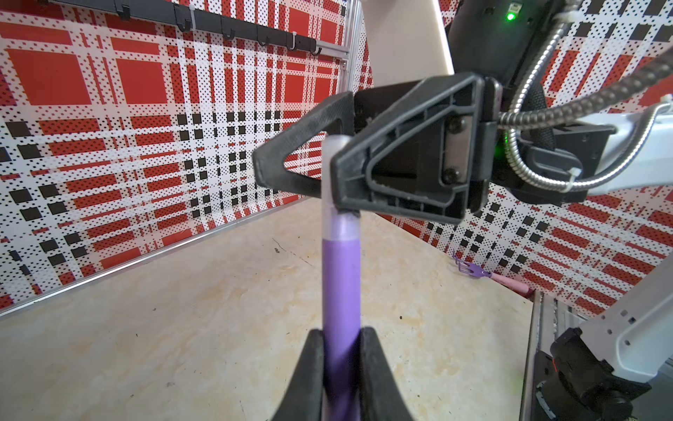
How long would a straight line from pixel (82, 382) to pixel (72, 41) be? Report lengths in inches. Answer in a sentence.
The estimated distance from pixel (72, 41) to pixel (82, 382) is 18.7 in.

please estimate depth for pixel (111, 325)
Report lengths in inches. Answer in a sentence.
The camera's distance to pixel (111, 325) comes out to 15.9 in.

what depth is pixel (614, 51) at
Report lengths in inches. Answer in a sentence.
From the viewpoint of this photo, pixel (614, 51) is 17.1 in away.

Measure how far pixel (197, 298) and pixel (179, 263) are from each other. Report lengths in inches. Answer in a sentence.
Measured in 3D, the distance from pixel (197, 298) to pixel (179, 263) is 4.5 in.

